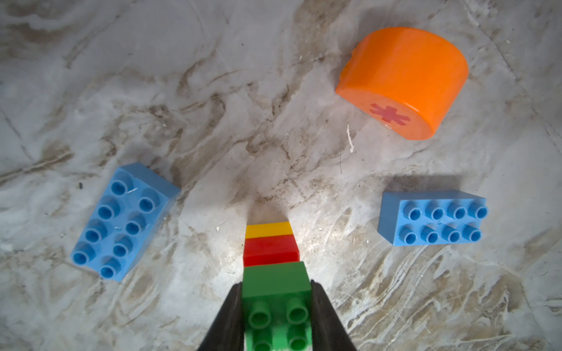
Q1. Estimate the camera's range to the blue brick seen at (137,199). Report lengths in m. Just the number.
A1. 0.114

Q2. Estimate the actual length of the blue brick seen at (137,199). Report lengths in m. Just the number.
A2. 0.067

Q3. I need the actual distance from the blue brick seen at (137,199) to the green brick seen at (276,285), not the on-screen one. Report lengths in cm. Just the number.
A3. 9.1

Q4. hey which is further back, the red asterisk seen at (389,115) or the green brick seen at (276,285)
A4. red asterisk

